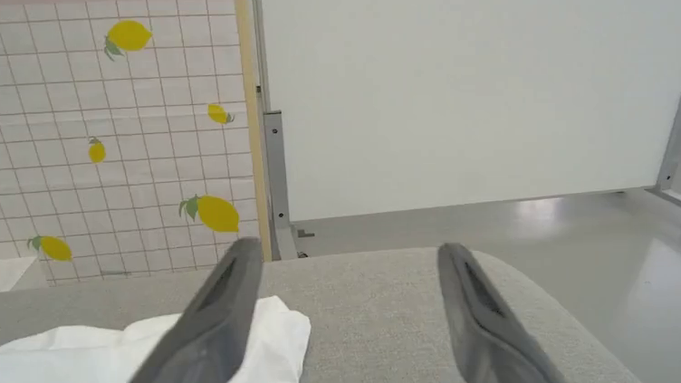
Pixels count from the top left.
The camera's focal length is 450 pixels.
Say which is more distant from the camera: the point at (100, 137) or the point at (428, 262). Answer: The point at (100, 137)
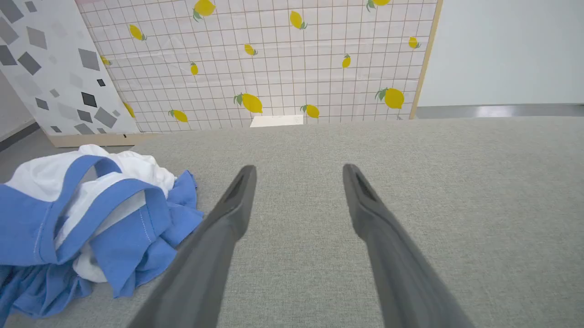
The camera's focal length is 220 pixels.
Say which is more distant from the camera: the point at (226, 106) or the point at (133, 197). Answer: The point at (226, 106)
